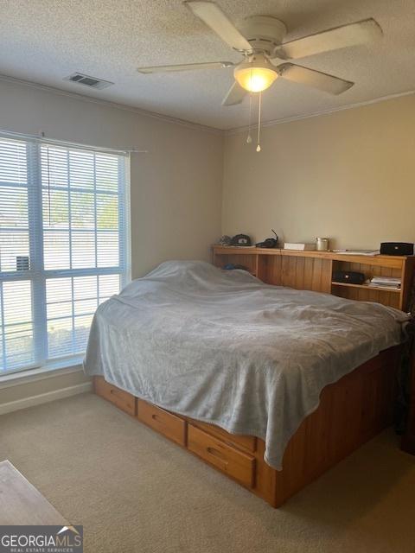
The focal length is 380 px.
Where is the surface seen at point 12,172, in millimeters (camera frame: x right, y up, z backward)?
(-1494, 798, -2932)

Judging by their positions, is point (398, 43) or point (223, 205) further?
point (223, 205)

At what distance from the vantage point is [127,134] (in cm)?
353

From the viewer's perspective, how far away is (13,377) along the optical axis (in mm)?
3016

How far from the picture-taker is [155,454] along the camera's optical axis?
2.44 metres

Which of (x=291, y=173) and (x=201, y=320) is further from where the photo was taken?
(x=291, y=173)

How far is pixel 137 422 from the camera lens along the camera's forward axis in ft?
9.31

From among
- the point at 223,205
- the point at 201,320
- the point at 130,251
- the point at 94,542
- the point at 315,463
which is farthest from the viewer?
the point at 223,205

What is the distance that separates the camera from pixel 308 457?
212cm

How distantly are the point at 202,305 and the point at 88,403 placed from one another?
125cm

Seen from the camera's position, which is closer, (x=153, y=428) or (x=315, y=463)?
(x=315, y=463)

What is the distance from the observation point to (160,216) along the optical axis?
12.6 ft

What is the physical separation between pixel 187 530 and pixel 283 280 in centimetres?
253

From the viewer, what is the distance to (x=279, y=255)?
12.5 ft

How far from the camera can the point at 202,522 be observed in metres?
1.87

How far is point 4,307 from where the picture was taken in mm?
2977

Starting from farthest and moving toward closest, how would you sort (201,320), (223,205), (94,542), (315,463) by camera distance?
1. (223,205)
2. (201,320)
3. (315,463)
4. (94,542)

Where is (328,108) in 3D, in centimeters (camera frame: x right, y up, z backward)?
(107, 150, -341)

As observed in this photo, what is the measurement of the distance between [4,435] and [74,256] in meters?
1.47

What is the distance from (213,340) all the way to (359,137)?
2277 millimetres

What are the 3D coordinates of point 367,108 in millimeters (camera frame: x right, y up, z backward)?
(1351, 1417, -3223)

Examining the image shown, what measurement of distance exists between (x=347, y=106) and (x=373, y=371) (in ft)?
7.38

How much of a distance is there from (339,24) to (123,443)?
2.81m
